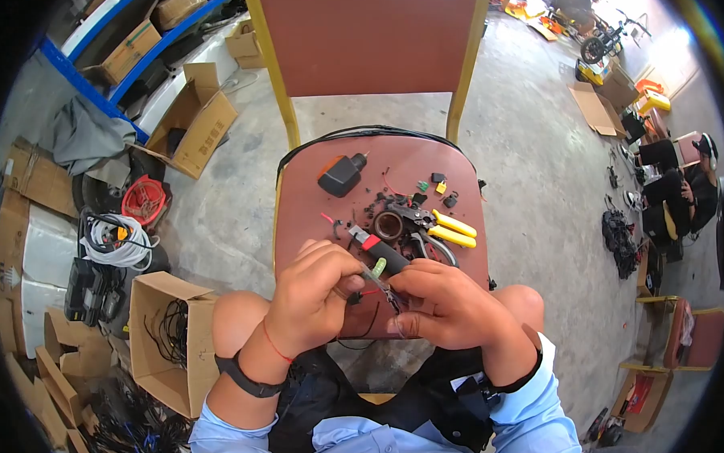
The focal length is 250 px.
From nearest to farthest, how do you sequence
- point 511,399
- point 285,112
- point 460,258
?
point 511,399 → point 460,258 → point 285,112

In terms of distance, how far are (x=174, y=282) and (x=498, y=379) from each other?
877 millimetres

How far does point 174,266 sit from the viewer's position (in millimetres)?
862

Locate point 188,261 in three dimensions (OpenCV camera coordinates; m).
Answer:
(-0.753, 0.148, 0.872)

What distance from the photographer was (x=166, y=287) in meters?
0.571

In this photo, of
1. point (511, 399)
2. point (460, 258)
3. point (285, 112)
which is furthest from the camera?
point (285, 112)

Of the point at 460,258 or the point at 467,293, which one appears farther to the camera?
the point at 460,258

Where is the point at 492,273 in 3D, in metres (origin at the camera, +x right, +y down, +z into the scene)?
(0.486, 0.170, 0.817)

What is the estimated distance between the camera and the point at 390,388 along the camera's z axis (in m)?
0.726

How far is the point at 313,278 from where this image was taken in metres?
0.197

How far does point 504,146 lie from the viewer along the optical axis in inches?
37.51

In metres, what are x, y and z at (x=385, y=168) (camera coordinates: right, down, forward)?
(0.043, -0.106, 0.444)

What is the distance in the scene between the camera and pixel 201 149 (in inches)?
35.03

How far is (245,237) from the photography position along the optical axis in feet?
2.937

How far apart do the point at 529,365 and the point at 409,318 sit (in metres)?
0.173

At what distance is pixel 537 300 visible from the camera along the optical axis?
0.311 meters

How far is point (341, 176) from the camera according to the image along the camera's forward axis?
15.43 inches

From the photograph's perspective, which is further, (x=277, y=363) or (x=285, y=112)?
(x=285, y=112)

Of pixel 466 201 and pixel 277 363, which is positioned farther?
pixel 466 201

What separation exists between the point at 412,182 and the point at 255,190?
2.361 ft

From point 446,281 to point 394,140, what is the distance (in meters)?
0.334

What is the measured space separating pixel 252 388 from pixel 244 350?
0.048 m

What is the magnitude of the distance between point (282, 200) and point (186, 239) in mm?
767
